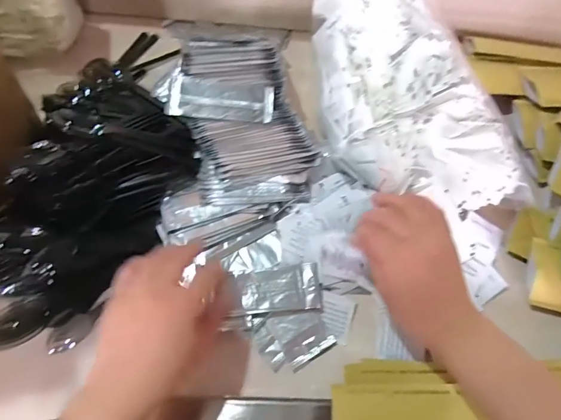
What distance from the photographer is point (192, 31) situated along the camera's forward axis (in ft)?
1.946

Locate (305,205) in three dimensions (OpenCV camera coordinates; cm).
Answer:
(2.8, -0.5, 43.2)

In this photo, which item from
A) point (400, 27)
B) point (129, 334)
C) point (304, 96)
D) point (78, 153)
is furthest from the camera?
point (304, 96)

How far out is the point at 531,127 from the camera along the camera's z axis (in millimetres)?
512

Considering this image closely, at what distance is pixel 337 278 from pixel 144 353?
0.687ft

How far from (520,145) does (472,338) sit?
33.1 centimetres

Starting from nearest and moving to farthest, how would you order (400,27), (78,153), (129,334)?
1. (129,334)
2. (78,153)
3. (400,27)

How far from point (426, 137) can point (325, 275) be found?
19.3 centimetres

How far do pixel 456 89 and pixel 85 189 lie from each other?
40.5cm

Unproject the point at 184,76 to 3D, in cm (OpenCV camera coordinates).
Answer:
(-11.5, -16.1, 45.8)

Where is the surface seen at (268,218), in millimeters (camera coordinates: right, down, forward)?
(-14, 10, 434)

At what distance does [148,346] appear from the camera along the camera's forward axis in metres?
0.301

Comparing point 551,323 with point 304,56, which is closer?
point 551,323

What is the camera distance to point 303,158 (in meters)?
0.447

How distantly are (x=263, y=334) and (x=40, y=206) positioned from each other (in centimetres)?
26.2

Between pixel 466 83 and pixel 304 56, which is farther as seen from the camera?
pixel 304 56

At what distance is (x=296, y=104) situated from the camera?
0.551 metres

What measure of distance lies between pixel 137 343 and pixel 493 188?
0.390m

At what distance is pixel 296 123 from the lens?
1.513ft

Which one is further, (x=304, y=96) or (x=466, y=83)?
(x=304, y=96)

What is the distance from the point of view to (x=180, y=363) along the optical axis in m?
0.310

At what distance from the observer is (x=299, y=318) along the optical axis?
39.7cm

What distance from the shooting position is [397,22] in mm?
453
